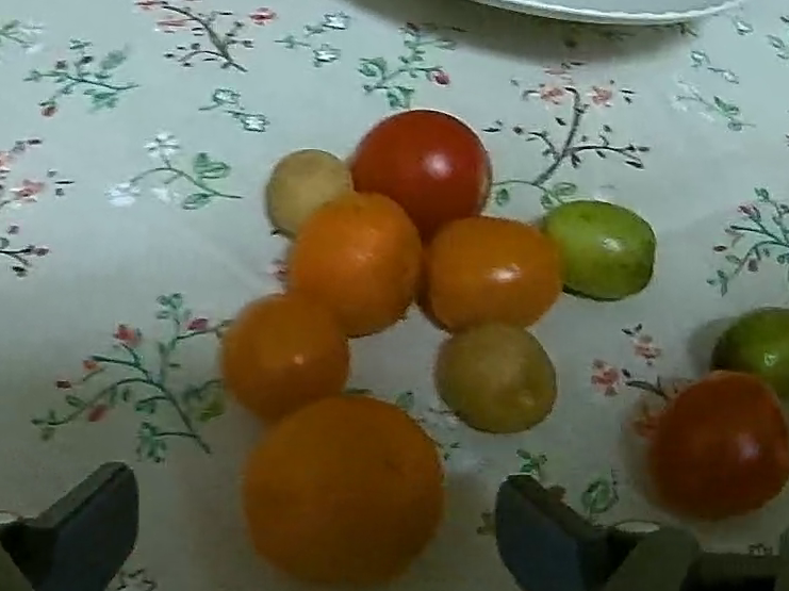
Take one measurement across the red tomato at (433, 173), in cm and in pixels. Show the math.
True span ≈ 3.8 cm
Edges: (372, 129), (482, 208)
Apparent span = √((482 - 372)² + (208 - 129)²) = 135 px
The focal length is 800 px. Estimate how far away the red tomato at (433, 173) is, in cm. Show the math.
Depth = focal length · true span / apparent span = 800 · 3.8 / 135 = 22.5 cm
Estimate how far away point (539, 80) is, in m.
0.271
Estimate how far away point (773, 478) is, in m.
0.168
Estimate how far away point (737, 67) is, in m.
0.296
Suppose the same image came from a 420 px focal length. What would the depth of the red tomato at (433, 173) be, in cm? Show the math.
Depth = focal length · true span / apparent span = 420 · 3.8 / 135 = 11.8 cm
